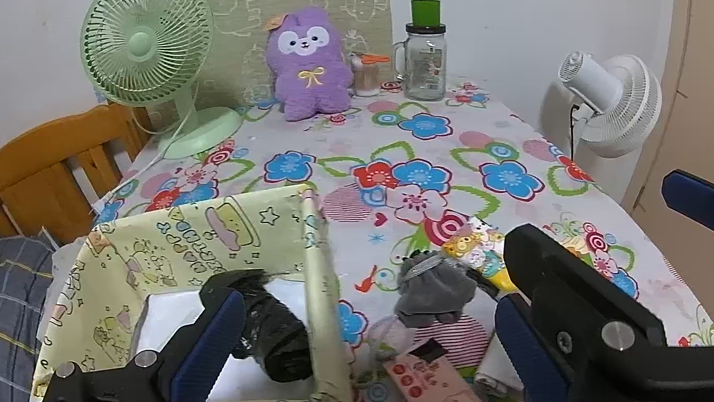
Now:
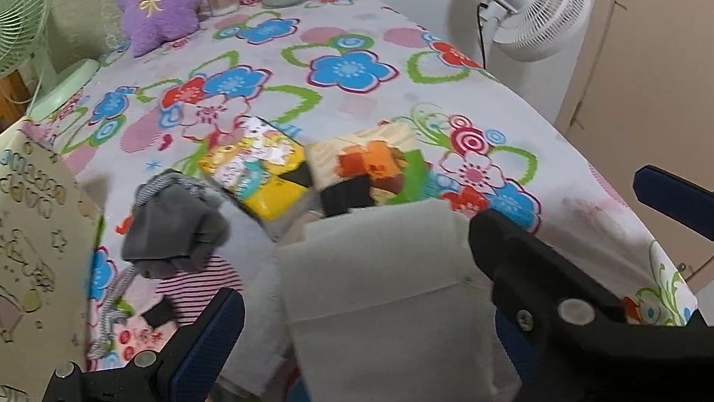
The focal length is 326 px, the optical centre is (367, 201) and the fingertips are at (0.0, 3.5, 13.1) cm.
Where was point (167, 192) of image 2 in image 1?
[441, 267]
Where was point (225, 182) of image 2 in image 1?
[472, 264]
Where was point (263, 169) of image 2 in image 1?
[498, 257]
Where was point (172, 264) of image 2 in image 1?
[437, 317]
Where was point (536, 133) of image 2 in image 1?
[633, 235]
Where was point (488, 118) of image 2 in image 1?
[604, 224]
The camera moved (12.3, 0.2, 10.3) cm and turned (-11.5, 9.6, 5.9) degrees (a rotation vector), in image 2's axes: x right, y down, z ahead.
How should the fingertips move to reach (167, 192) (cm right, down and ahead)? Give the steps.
Match in image 1: (441, 267)
Lens distortion: too large to triangulate
Estimated depth: about 15.0 cm
Right of the camera: about -10.7 cm
Down from the camera: about -0.5 cm
Offset = (right, down, depth) - fingertips = (-10.7, -0.5, 15.0) - (0.0, 3.5, 13.1) = (-10.7, -4.0, 1.9) cm
Between the fingers? no
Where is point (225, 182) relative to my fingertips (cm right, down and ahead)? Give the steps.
Match in image 1: (472, 264)
Lens distortion: too large to triangulate
Estimated depth: about 16.8 cm
Right of the camera: about -7.9 cm
Down from the camera: about -1.1 cm
Offset = (right, down, depth) - fingertips = (-7.9, -1.1, 16.8) - (0.0, 3.5, 13.1) = (-7.9, -4.6, 3.7) cm
Between the fingers? no
